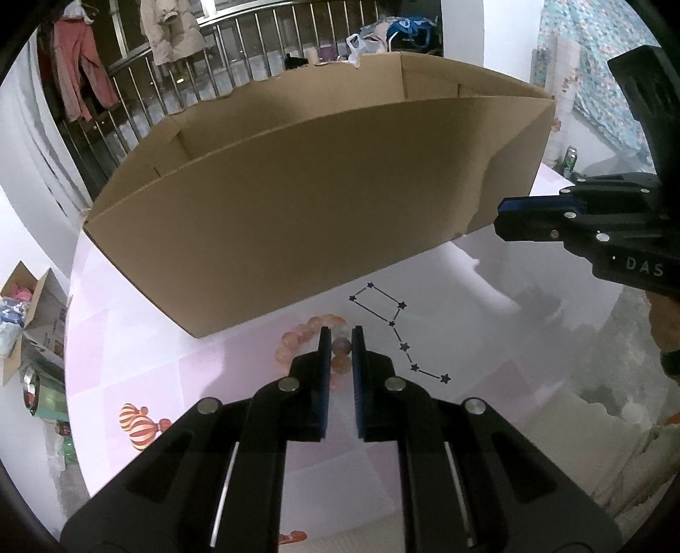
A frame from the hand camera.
How far does the pink tabletop at <140, 348> lie from the point of view of this shot?
=> 16.0 cm
I'm trying to tell which is farther from the camera, point <271, 341> or point <173, 230>.
=> Point <271, 341>
How much deeper does point <275, 310> sit in the image than point <350, 490>?
=> 7.1 cm
depth check: point <284, 332> beyond point <374, 358>? Answer yes or no.
=> Yes
Tell me if point <301, 384> is nearer to the camera than 10 cm. Answer yes or no.
=> Yes
